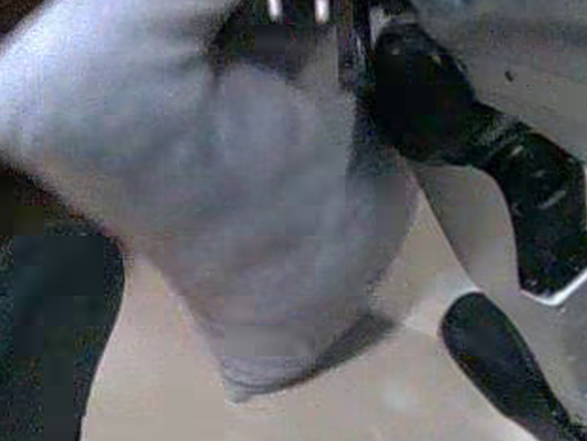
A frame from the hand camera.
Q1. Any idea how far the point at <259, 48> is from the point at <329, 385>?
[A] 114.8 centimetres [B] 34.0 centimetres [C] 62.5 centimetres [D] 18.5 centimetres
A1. B

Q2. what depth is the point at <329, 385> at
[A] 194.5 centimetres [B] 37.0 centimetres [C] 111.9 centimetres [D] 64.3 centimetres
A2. D

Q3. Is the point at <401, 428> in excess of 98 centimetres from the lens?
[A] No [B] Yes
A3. A

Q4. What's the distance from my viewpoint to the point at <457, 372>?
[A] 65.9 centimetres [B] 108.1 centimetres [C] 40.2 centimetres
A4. A

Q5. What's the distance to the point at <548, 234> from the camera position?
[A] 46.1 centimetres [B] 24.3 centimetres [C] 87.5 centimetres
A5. A

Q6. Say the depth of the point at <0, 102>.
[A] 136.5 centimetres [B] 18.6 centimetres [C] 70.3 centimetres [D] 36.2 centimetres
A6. D

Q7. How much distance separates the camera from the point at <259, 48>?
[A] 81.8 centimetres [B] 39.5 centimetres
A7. B

